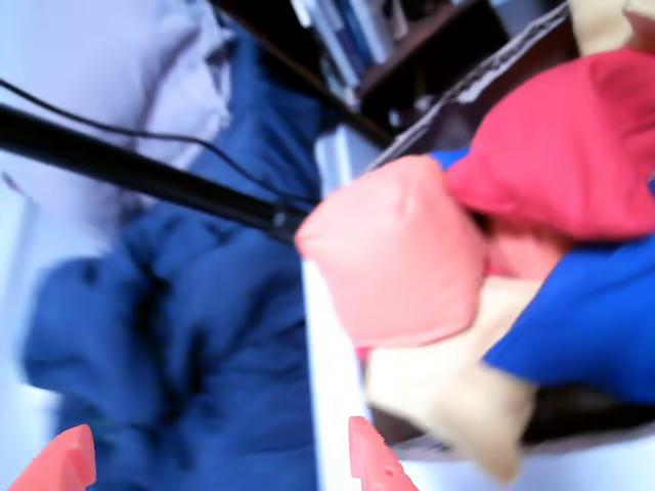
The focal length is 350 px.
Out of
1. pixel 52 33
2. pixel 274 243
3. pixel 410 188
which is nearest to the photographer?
pixel 410 188

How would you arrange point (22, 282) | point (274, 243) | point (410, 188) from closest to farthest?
1. point (410, 188)
2. point (274, 243)
3. point (22, 282)

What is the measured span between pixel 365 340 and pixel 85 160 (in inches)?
7.34

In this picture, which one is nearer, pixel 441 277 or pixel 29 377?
pixel 441 277

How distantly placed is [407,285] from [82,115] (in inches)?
36.26

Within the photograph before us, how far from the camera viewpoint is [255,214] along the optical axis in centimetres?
27.8

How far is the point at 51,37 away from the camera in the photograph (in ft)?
2.322

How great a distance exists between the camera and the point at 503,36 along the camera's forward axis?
75.2cm

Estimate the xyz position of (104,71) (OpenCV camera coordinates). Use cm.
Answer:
(-47.0, -38.3, 75.6)

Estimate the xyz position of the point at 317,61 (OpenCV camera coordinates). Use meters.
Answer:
(-0.016, -0.390, 0.735)

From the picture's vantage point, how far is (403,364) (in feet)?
0.523

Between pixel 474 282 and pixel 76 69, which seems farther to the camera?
pixel 76 69

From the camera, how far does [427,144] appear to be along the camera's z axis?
197 mm

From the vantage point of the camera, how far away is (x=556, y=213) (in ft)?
0.345

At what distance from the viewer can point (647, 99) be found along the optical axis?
104 mm

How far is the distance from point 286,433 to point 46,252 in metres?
1.116

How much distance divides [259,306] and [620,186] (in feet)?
1.412

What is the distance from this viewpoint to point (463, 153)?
0.510 ft

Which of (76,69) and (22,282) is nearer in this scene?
(76,69)

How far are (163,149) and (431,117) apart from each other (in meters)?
0.830

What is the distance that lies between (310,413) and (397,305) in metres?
0.328

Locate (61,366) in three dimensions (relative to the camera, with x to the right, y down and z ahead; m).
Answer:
(-0.510, 0.224, 0.687)

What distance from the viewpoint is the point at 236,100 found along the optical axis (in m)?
0.759
